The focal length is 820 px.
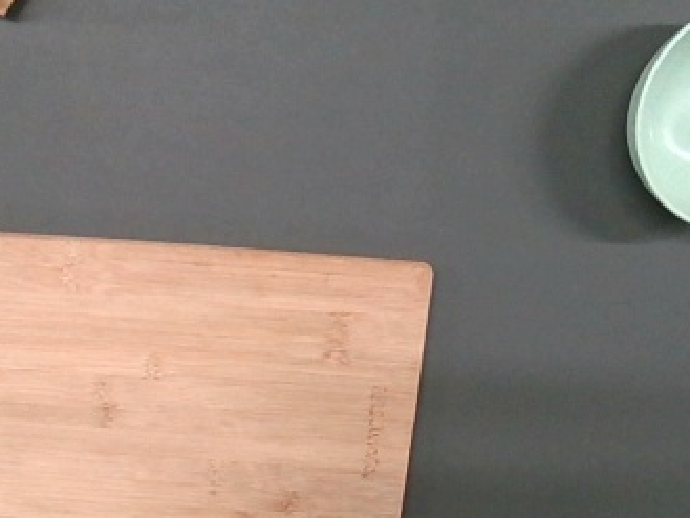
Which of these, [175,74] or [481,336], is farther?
[481,336]

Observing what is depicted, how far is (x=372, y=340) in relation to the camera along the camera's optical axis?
1.803 feet

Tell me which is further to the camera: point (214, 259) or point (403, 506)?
point (403, 506)

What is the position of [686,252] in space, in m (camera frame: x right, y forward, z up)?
(0.224, 0.578, 0.002)

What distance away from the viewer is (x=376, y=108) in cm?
54.0

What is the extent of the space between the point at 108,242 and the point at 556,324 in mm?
308

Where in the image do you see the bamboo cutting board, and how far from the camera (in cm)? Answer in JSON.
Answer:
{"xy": [181, 409], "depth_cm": 54.3}

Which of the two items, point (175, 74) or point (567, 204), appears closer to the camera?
point (175, 74)

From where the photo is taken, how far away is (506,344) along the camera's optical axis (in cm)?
57.4

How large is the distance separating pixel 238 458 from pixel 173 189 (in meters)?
0.189

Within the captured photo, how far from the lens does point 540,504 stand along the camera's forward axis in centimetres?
59.5

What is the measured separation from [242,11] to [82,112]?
0.120 metres

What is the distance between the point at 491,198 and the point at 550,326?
98 mm

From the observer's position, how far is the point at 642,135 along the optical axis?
1.769 feet

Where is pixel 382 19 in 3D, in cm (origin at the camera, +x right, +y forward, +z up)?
(2.1, 53.3, 14.8)

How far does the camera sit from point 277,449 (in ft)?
1.822

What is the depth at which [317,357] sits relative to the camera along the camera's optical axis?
54.8 cm

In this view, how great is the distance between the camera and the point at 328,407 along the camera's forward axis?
55.4 centimetres
